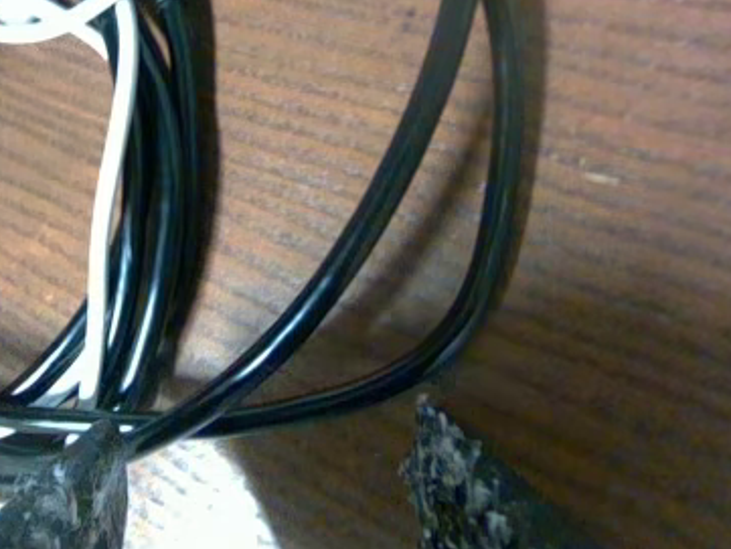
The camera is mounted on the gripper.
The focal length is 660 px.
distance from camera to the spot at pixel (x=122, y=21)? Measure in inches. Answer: 4.3 in.
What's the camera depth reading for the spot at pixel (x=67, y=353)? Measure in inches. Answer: 4.3 in.
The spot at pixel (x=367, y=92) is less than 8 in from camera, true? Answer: Yes.
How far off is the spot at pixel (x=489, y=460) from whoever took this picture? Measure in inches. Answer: 3.5 in.
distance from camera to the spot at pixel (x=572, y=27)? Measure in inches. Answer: 3.9 in.
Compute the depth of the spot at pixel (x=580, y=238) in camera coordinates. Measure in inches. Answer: 3.9 in.
